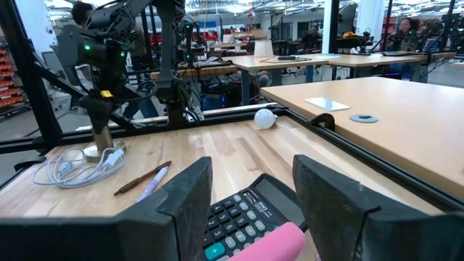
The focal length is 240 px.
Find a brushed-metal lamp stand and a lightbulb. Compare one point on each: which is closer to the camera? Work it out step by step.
Brushed-metal lamp stand: pixel (98, 141), depth ≈ 55.0 cm
Lightbulb: pixel (264, 117), depth ≈ 68.8 cm
Depths: 55.0 < 68.8
Closer to the camera: brushed-metal lamp stand
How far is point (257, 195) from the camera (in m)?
0.363
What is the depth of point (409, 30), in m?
2.847
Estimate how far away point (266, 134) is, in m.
0.662
